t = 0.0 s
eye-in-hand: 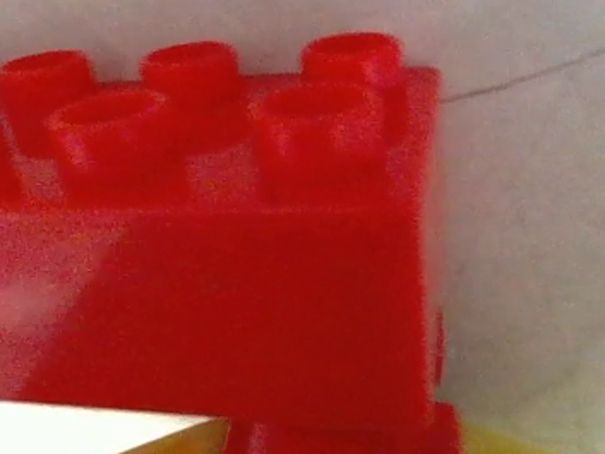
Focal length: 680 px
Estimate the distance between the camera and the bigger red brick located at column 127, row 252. Somewhere near 48 millimetres.
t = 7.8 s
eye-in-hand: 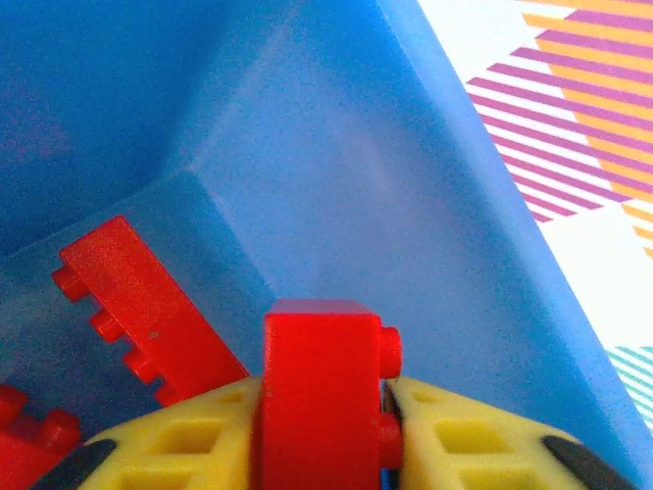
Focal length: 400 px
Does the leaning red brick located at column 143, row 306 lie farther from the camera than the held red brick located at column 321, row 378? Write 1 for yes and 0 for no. 1
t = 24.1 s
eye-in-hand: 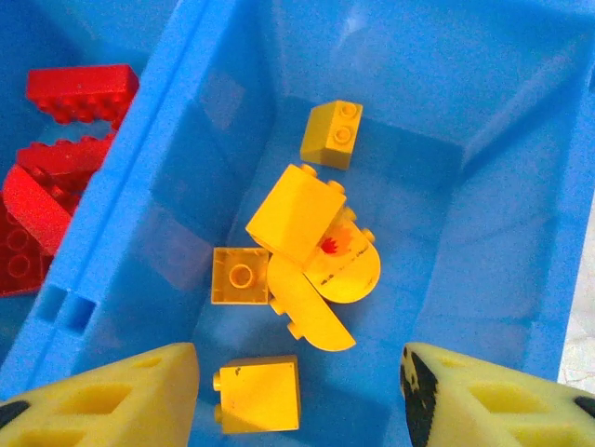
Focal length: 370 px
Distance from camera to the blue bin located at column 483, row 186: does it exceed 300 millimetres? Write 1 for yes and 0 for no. 0
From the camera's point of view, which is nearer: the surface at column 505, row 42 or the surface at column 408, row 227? The surface at column 505, row 42 is nearer.
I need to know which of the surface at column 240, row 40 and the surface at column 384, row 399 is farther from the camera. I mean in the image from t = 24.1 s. The surface at column 384, row 399, by depth.
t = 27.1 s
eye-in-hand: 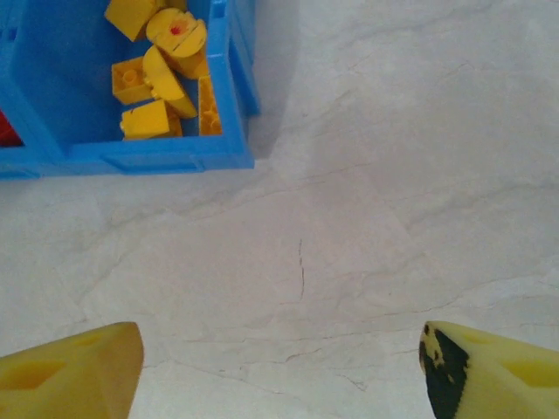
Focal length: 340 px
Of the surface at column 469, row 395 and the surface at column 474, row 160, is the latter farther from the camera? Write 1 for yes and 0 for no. 1
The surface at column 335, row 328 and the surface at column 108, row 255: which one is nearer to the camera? The surface at column 335, row 328.
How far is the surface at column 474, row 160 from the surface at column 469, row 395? The distance is about 240 millimetres.
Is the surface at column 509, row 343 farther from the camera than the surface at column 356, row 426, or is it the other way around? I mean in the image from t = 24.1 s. The surface at column 356, row 426, it's more distant.
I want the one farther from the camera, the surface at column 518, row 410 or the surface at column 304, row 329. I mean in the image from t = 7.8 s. That's the surface at column 518, row 410.
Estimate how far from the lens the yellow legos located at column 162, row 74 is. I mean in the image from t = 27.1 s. 291 millimetres or so.
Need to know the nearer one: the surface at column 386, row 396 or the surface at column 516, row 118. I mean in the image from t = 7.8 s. The surface at column 386, row 396 is nearer.
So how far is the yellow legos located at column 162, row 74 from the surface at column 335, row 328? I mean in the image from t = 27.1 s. About 250 millimetres.
